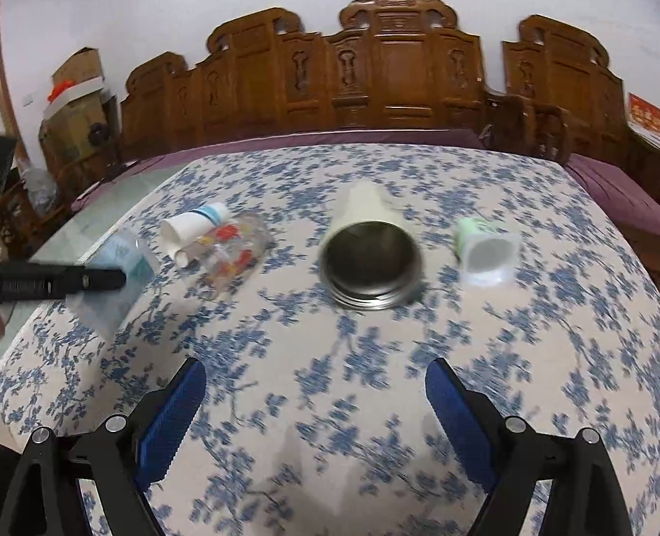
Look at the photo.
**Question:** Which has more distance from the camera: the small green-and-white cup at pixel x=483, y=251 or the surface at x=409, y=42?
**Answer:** the surface at x=409, y=42

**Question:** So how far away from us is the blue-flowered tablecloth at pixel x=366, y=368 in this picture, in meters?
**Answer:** 0.231 m

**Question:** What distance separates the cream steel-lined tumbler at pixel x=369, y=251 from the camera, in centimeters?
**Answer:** 27.9 cm

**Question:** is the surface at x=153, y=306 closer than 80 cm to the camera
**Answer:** yes

